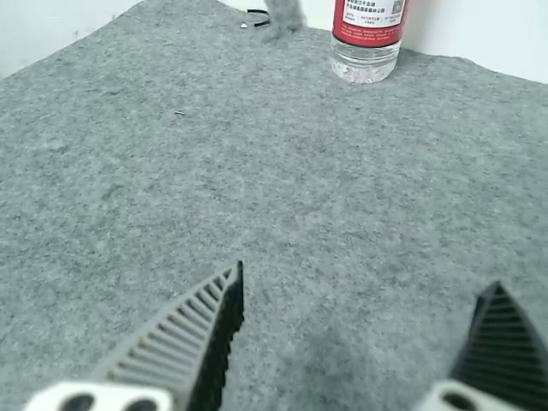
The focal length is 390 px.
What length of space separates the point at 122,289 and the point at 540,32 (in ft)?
1.265

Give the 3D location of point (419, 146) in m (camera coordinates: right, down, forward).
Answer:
(0.112, -0.045, 0.295)

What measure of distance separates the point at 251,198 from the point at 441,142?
6.08 inches

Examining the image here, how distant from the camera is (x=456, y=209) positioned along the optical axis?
0.828 ft

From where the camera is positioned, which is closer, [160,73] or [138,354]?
[138,354]

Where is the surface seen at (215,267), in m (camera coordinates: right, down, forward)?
(-0.033, 0.036, 0.224)

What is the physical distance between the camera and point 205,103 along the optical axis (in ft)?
1.106

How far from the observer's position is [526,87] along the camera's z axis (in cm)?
34.6

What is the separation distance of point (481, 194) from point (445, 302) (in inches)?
3.64

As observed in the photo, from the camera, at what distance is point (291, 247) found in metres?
0.233

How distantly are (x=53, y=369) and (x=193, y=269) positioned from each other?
82mm

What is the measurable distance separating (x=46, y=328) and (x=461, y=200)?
0.258 m

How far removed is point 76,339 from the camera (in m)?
0.197

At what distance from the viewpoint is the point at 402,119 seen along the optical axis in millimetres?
318

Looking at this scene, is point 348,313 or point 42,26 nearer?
point 348,313

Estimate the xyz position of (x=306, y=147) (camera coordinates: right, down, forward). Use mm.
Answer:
(27, -44, 296)

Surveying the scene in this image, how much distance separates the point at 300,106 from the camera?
0.333 m

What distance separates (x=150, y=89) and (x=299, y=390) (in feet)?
0.937

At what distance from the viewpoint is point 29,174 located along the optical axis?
0.278m

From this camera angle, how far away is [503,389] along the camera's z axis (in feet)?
0.261

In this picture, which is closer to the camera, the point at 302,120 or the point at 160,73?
the point at 302,120

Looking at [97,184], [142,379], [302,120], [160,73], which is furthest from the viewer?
[160,73]

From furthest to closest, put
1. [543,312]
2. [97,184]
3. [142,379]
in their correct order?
1. [97,184]
2. [543,312]
3. [142,379]
